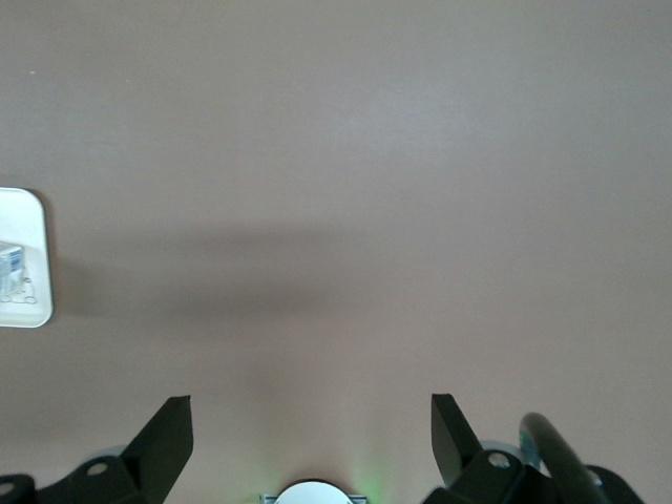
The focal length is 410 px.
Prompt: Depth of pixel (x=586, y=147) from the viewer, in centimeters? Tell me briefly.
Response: In this image, the depth of pixel (x=586, y=147) is roughly 58.0 cm.

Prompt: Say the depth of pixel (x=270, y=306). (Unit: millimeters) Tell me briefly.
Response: Measured from the camera, pixel (x=270, y=306) is 644 mm away.

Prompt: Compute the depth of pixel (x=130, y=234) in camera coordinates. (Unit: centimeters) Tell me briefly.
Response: From the lens, pixel (x=130, y=234) is about 62.6 cm away.

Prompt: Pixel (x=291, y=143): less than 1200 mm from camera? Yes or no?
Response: yes

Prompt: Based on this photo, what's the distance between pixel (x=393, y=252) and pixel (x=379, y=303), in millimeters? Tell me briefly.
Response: Pixel (x=393, y=252) and pixel (x=379, y=303) are 85 mm apart.

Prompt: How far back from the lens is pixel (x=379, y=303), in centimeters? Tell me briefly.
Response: The camera sees pixel (x=379, y=303) at a depth of 63.9 cm.

